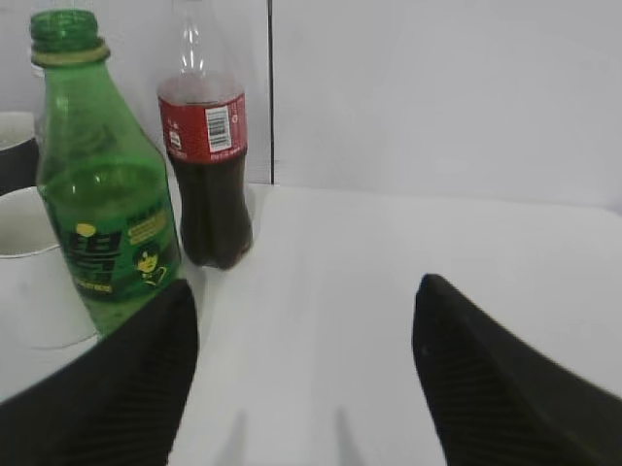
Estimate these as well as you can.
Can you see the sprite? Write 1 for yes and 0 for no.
1
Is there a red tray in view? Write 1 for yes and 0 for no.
0
